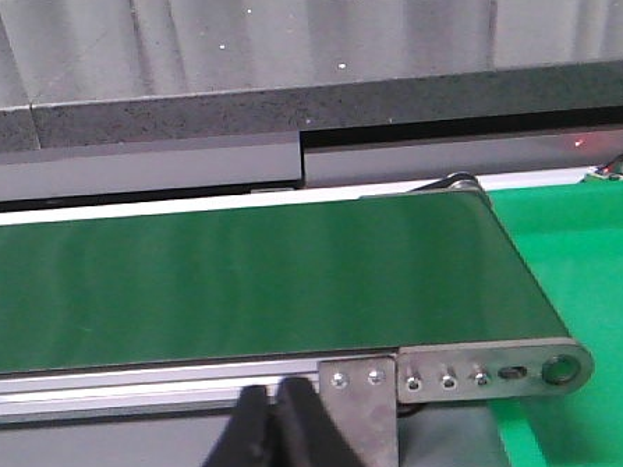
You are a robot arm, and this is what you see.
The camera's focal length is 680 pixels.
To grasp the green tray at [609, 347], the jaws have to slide right.
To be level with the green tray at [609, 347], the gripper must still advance 245 millimetres.
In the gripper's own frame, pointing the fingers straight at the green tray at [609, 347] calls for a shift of 184 millimetres to the right and 118 millimetres down.
